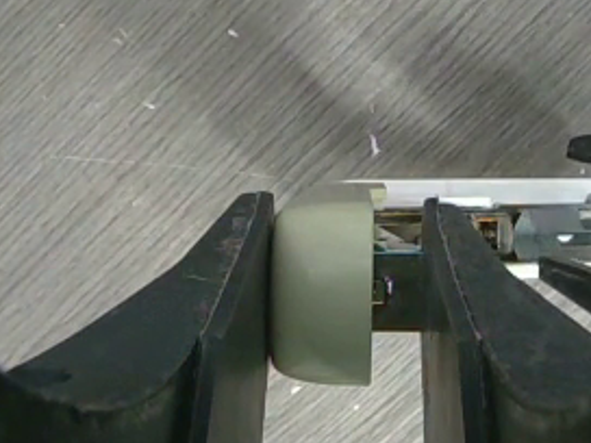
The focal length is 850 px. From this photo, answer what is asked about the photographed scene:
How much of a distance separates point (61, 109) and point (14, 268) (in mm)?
57

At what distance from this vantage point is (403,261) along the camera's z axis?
13.6 centimetres

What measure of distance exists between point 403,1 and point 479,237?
0.15 m

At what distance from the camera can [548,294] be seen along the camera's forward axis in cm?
28.8

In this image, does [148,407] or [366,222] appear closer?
[148,407]

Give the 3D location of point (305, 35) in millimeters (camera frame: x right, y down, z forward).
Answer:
(3, -57, 260)

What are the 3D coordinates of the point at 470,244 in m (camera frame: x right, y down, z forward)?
(0.024, 0.003, 0.117)

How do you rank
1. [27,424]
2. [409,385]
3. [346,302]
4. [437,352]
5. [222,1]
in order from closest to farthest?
[27,424]
[437,352]
[346,302]
[222,1]
[409,385]

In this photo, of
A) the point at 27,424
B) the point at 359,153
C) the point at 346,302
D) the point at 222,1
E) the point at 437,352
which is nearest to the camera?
the point at 27,424

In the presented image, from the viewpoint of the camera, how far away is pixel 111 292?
291 mm

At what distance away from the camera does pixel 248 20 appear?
25.7cm

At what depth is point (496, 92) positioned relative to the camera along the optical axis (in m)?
0.27

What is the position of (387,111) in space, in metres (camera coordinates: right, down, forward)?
(0.030, -0.035, 0.271)

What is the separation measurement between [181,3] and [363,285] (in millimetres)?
154

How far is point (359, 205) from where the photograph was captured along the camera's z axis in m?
0.13

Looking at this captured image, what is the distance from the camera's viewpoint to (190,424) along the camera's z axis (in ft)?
0.23

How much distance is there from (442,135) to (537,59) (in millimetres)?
39

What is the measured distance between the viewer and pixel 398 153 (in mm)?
276

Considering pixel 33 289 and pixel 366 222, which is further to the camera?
pixel 33 289

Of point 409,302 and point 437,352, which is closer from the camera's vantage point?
point 437,352

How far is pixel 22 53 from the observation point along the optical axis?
25.8cm

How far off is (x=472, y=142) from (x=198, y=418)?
21.8cm

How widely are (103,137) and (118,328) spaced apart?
0.620 feet
